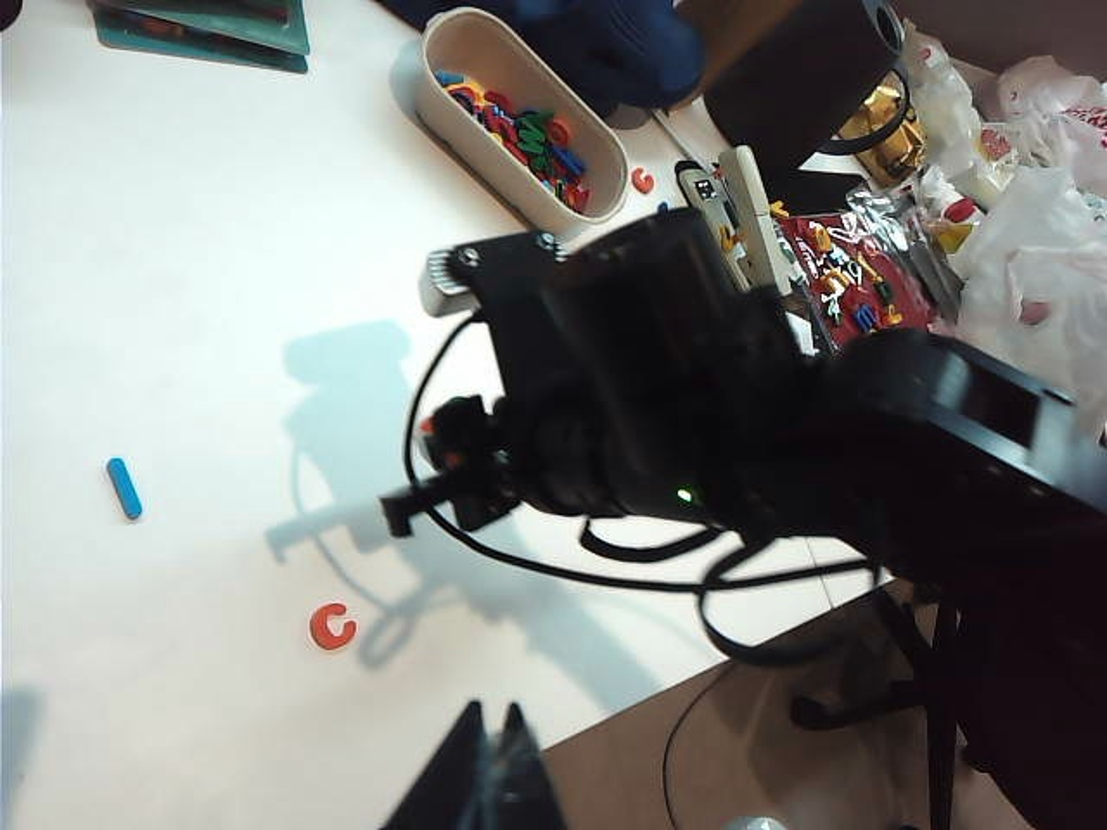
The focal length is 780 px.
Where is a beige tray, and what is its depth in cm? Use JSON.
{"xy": [467, 42], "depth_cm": 61.7}
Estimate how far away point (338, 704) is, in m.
0.418
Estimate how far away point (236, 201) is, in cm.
48.7
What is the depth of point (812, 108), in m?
0.820
